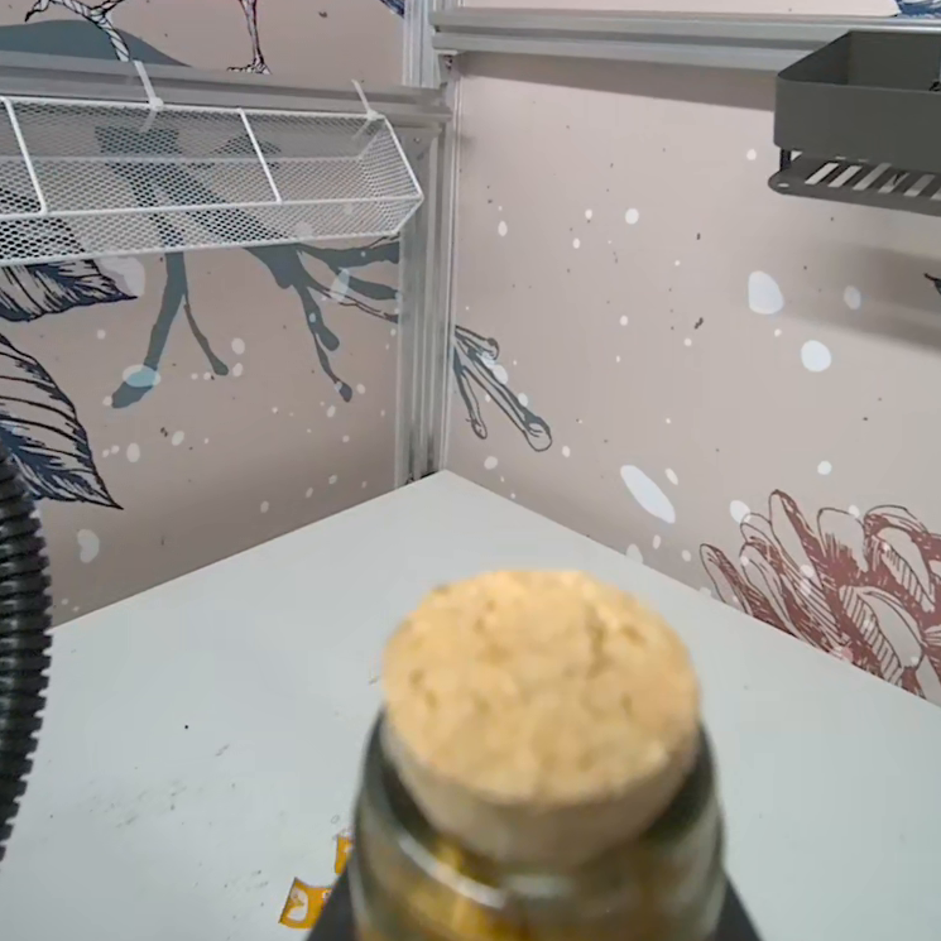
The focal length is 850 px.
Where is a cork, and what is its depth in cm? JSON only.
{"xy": [538, 692], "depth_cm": 6.0}
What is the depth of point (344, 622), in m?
0.641
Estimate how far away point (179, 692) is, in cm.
55.4
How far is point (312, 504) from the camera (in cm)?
85.4
